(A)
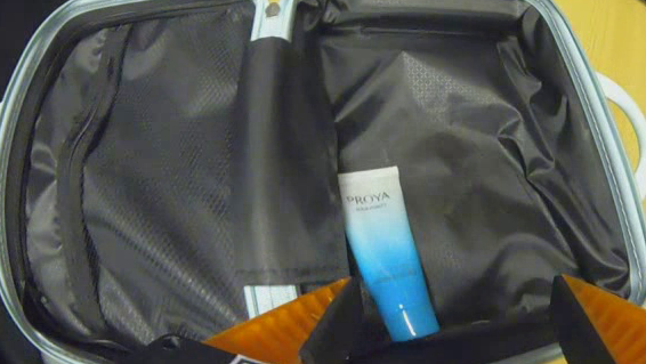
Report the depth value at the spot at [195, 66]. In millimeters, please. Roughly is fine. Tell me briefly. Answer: Around 232 mm.
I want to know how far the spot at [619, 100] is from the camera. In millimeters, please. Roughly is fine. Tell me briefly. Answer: 268 mm from the camera.
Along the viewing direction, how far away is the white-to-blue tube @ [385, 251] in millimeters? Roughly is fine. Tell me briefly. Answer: The white-to-blue tube @ [385, 251] sits about 211 mm away.
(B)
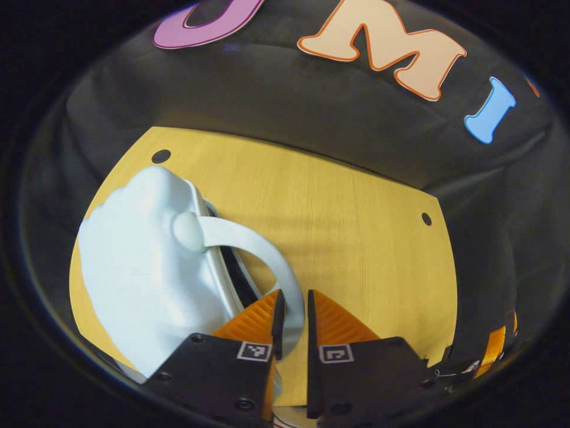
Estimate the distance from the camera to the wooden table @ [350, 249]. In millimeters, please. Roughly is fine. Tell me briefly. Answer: Roughly 399 mm.
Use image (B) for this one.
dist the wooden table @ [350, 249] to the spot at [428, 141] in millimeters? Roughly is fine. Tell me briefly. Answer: I get 392 mm.
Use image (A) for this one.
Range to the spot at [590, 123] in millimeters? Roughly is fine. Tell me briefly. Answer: It's about 199 mm away.
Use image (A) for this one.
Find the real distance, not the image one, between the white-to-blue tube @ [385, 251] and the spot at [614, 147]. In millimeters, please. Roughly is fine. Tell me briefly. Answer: approx 171 mm
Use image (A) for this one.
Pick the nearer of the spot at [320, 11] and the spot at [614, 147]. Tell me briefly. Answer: The spot at [614, 147] is in front.
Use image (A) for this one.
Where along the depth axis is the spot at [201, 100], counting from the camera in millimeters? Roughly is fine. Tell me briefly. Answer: That's 225 mm.
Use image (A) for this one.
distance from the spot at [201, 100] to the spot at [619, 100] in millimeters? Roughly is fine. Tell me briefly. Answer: It comes to 381 mm.
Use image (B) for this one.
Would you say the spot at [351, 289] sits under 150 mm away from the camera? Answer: No.
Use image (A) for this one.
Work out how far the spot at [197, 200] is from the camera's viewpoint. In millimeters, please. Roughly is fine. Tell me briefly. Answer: Roughly 204 mm.
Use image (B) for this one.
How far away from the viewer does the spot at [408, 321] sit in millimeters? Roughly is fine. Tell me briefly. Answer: I'd say 320 mm.
